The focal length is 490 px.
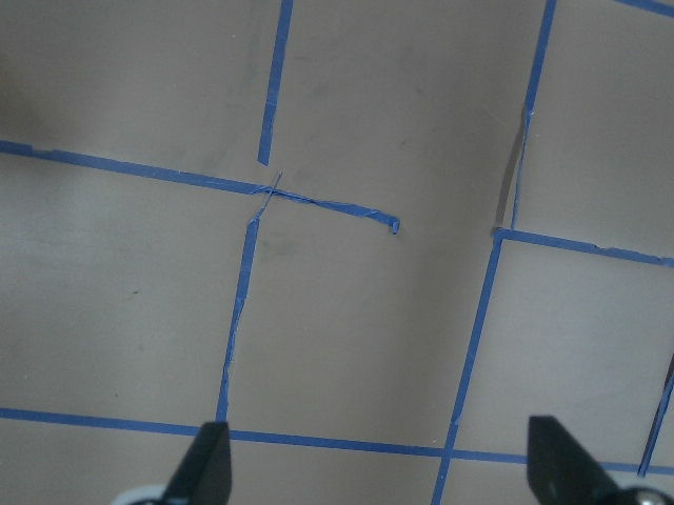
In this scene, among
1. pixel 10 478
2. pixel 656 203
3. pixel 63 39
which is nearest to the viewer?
pixel 63 39

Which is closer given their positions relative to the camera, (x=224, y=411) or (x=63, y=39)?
(x=63, y=39)

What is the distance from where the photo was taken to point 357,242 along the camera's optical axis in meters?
0.462

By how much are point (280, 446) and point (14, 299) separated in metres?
0.280

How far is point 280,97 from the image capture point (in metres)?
0.428

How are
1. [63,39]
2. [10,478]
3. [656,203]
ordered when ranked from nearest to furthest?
1. [63,39]
2. [10,478]
3. [656,203]

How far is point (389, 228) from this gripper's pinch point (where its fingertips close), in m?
0.317

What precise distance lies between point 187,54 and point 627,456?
0.620 m

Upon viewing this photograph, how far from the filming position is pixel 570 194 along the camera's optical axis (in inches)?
19.06

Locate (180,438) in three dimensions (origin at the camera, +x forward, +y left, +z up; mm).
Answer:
(472, 153, -178)

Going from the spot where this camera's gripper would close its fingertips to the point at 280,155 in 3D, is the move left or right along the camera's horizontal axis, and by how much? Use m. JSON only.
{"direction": "left", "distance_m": 0.064}

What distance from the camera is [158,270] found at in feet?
1.445

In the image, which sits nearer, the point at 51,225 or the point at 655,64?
the point at 51,225

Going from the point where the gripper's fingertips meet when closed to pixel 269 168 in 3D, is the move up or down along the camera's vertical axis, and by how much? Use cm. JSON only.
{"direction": "up", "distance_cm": 13.4}

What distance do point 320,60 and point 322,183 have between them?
0.350 ft

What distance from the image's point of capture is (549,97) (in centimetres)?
46.3

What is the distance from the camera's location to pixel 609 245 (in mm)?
500

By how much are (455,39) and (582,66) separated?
0.423ft

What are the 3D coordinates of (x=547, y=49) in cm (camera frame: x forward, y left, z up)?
(45.4, -19.4, 19.0)

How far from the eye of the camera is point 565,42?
17.93 inches

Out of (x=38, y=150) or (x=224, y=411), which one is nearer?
(x=38, y=150)

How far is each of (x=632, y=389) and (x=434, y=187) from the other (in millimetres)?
324

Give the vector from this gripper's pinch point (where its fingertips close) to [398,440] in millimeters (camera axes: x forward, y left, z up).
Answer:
(346, -50, -136)

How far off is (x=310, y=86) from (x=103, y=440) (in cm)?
38.1

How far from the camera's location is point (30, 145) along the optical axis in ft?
1.333

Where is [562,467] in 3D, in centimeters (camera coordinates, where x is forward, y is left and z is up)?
(12.2, -5.6, -5.4)

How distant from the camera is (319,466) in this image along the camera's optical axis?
1.638 feet
